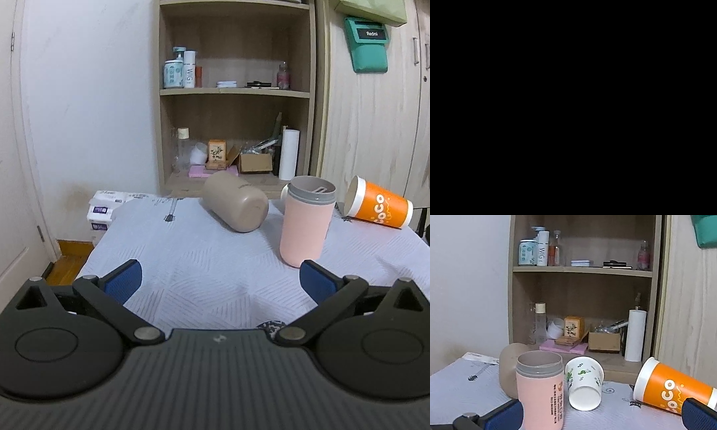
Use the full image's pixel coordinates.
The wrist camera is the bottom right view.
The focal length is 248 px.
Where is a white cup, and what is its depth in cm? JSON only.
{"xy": [585, 388], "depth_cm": 38.6}
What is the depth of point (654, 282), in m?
0.717
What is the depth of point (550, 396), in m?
0.297
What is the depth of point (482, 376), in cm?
48.1
